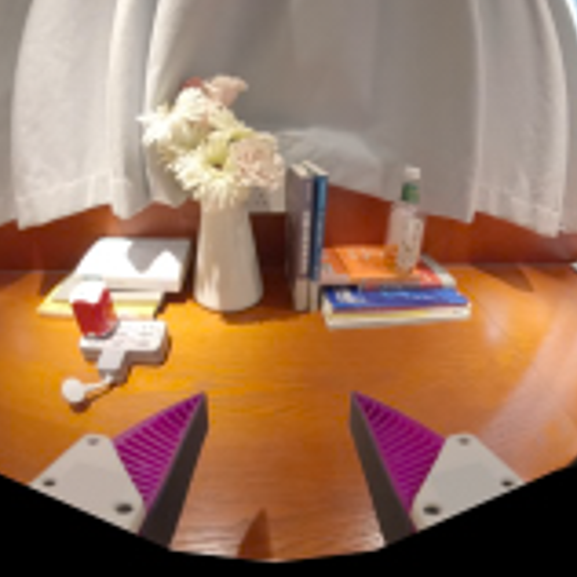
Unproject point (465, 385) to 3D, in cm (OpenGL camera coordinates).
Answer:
(26.3, -14.6, -40.6)

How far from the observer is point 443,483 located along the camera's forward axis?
74 millimetres

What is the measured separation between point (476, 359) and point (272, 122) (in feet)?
1.90

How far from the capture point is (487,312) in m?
0.57

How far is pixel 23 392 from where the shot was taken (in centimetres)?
33.7

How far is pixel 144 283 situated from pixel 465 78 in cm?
71.6

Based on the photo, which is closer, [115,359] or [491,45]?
[115,359]

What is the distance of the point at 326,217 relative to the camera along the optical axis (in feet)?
2.23

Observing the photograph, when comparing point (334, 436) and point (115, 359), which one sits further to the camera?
point (115, 359)

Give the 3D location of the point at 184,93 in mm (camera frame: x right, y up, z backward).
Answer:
(-157, 298, -404)

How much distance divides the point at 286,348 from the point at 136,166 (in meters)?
0.39

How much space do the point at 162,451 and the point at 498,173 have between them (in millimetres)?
806

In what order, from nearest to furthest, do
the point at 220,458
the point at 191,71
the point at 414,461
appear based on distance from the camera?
the point at 414,461 < the point at 220,458 < the point at 191,71

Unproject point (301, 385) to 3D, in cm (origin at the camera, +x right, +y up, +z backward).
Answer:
(1.8, -13.1, -42.0)

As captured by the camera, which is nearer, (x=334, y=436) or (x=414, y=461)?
(x=414, y=461)

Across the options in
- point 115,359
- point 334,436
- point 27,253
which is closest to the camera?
point 334,436

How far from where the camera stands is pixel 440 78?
0.46m

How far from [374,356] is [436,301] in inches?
7.69

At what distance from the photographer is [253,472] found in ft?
0.99

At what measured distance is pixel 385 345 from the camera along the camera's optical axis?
0.49 metres

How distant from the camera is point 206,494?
0.892ft

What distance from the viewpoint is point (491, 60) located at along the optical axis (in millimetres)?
469

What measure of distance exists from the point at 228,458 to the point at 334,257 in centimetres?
44.9
